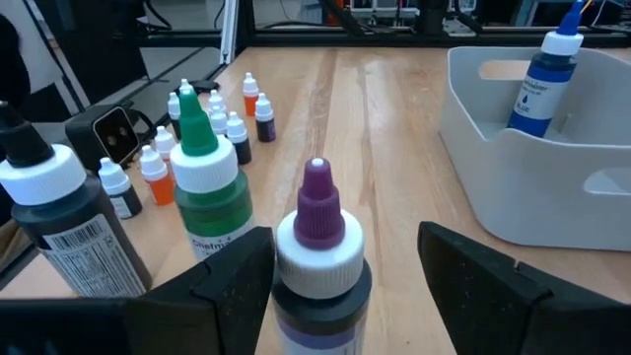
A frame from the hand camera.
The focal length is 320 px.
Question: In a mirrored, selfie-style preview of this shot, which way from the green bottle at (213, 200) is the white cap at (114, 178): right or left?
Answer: right

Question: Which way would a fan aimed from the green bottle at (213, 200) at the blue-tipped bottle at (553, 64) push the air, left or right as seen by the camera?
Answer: right

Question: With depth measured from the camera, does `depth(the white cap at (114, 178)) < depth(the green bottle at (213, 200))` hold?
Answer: no

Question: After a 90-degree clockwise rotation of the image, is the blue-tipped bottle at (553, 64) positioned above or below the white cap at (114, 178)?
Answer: below

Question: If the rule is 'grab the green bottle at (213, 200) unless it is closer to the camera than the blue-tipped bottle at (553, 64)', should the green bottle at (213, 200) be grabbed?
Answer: no

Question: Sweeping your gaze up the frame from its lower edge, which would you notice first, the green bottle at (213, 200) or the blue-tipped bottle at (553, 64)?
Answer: the green bottle

